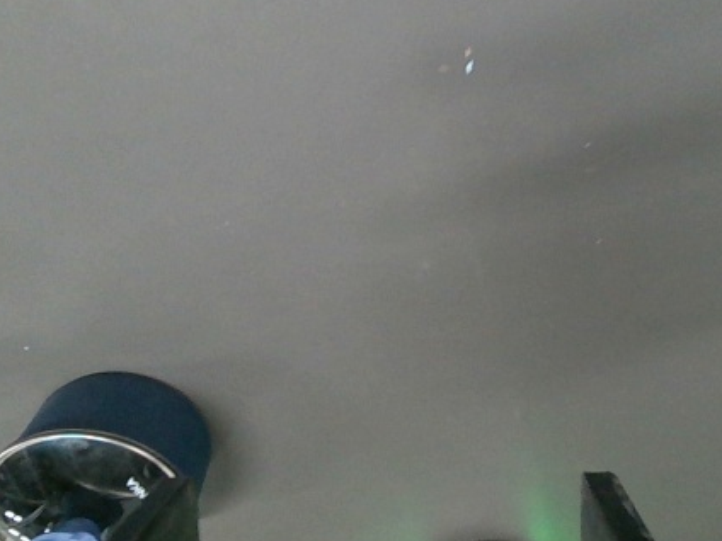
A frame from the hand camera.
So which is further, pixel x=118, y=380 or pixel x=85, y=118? Comparing pixel x=118, y=380 with pixel x=85, y=118, the object at greater depth is pixel x=118, y=380.
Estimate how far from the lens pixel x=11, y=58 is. The camera is separated from pixel x=11, y=58 by 48.5 cm.
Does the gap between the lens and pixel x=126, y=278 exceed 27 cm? yes
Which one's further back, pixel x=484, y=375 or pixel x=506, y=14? Looking at pixel x=484, y=375 and pixel x=506, y=14, the one further back is pixel x=484, y=375.
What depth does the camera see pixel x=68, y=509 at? Measured from the camera, pixel x=68, y=509 is 59.5 cm away.
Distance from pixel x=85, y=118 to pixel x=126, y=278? Going straight from pixel x=126, y=278 to pixel x=85, y=118 covers 13.3 cm.
